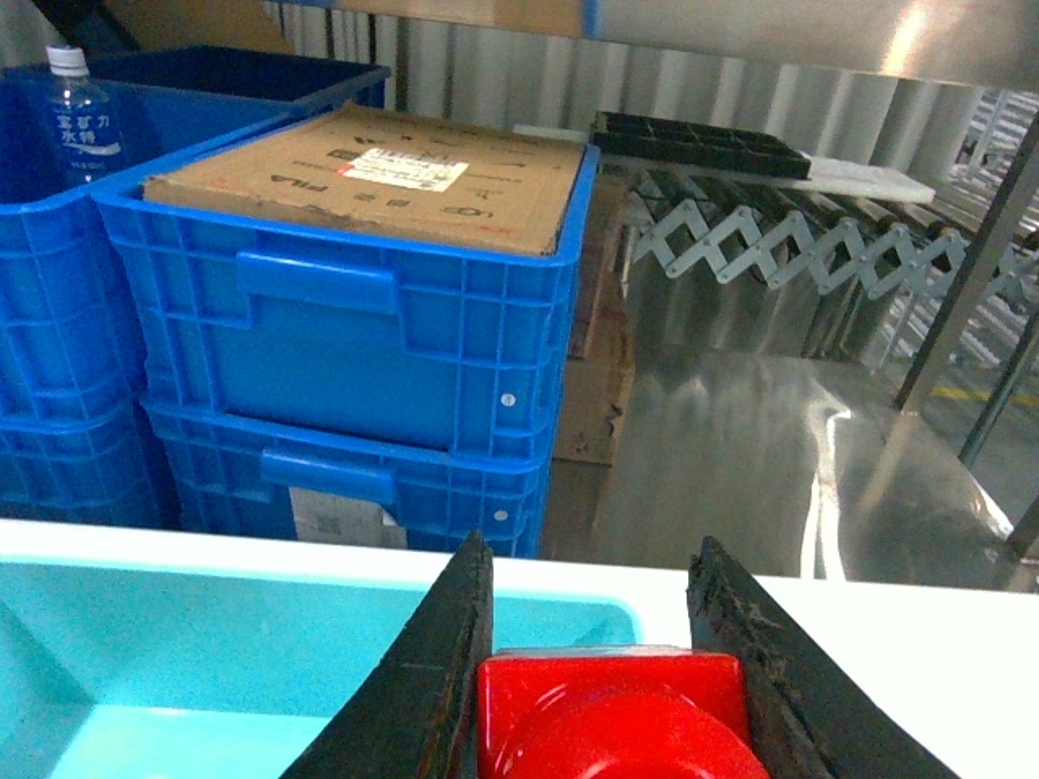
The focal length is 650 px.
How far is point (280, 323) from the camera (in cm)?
44.3
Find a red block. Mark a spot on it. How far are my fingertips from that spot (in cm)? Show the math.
Where the fingertips would meet: pixel (588, 551), depth ≈ 10.1 cm
Red block: pixel (646, 713), depth ≈ 6.6 cm
Ahead = object depth - fingertip depth = 6.6 - 10.1 = -3.5 cm
Right of the fingertips ≈ 0.3 cm
Down from the fingertips ≈ 0.9 cm
Straight-line distance = √(ahead² + right² + down²) = √((-3.5)² + 0.3² + 0.9²) = 3.6 cm
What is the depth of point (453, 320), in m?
0.426
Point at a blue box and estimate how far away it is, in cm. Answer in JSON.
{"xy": [99, 471], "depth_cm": 48.9}
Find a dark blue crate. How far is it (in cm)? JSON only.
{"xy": [236, 463], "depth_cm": 51.2}
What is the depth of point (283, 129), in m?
0.647
